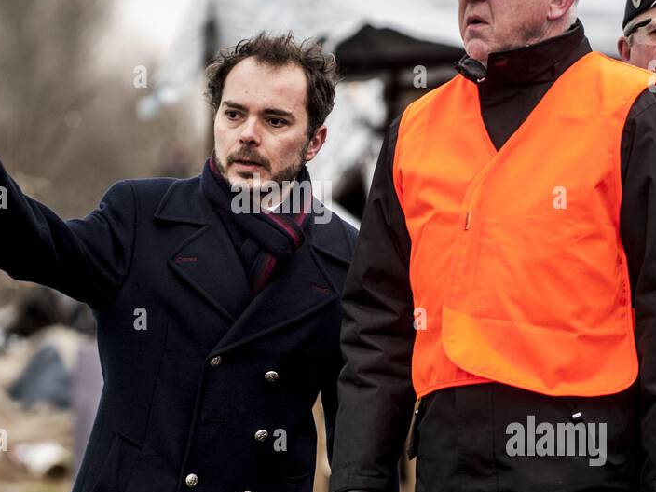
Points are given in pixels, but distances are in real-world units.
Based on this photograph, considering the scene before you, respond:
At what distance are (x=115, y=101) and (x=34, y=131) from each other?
3049cm

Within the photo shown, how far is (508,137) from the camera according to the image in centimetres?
293

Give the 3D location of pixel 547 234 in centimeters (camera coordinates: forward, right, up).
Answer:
(278, 46, 2)

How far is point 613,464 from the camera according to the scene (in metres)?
2.72

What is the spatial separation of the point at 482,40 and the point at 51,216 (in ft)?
3.65

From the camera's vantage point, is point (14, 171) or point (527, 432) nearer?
point (527, 432)

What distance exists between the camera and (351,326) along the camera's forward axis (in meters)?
3.05

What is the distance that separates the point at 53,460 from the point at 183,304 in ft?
22.8

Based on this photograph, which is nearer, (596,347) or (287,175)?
(596,347)

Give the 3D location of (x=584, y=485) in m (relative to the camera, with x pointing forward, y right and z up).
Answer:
(2.69, 0.52, -0.48)

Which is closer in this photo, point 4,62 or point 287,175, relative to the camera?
point 287,175

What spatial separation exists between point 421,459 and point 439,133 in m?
0.74

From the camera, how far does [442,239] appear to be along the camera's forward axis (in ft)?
9.49

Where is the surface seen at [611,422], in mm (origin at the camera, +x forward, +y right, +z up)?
(2732, 581, -362)

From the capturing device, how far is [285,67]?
135 inches

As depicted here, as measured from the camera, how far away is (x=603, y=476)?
270cm

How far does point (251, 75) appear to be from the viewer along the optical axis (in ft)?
11.2

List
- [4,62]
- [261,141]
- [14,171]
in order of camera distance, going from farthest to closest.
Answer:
[4,62], [14,171], [261,141]

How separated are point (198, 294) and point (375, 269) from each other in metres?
0.50

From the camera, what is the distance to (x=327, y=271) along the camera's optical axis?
3.45m

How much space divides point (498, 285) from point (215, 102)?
115cm

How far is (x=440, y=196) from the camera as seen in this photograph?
293 centimetres

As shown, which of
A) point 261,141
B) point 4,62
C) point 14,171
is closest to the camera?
point 261,141
